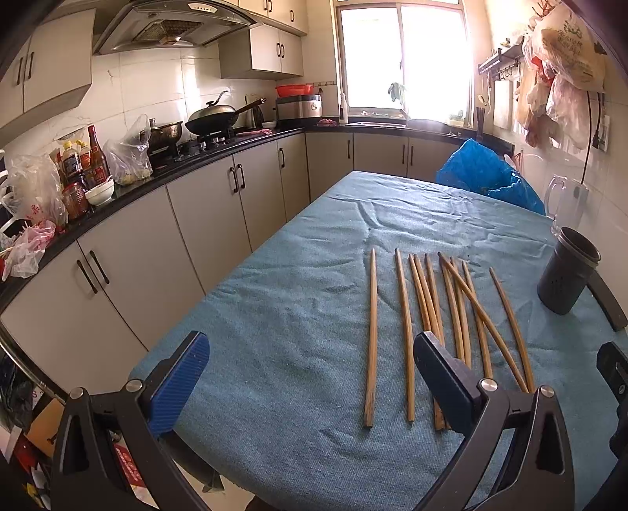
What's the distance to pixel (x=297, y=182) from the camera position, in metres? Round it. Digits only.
1.65
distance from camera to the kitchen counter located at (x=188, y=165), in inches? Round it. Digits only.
32
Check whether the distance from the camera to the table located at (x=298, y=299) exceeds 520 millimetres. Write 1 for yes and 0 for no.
0
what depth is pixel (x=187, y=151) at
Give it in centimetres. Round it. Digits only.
106
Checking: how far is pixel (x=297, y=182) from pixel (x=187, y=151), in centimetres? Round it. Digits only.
81
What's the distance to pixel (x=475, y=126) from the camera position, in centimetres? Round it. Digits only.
137
